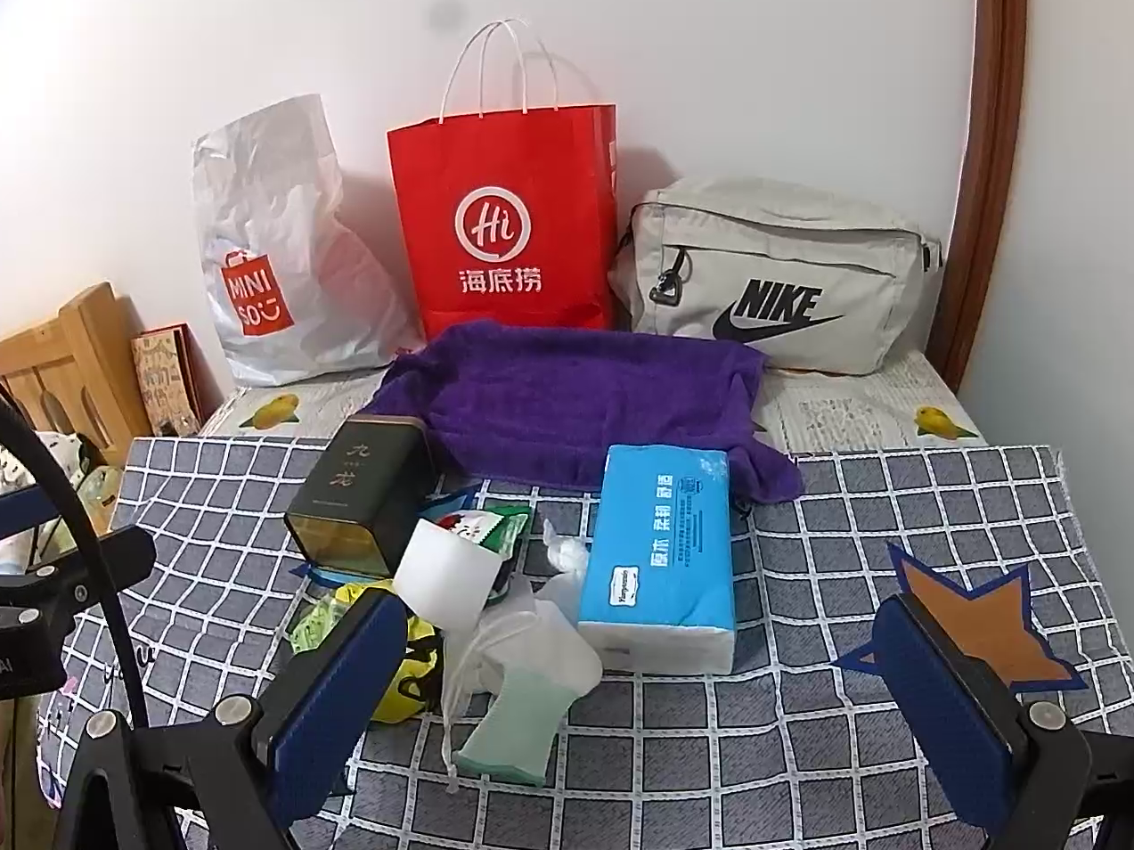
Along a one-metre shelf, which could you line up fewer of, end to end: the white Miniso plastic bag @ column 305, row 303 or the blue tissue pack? the white Miniso plastic bag
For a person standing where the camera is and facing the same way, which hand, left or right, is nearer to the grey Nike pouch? right
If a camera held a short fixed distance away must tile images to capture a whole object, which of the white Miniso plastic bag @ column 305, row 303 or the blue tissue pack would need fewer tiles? the blue tissue pack
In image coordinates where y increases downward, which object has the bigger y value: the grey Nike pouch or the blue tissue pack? the blue tissue pack
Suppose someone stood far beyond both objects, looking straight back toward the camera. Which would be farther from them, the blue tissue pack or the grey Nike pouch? the blue tissue pack
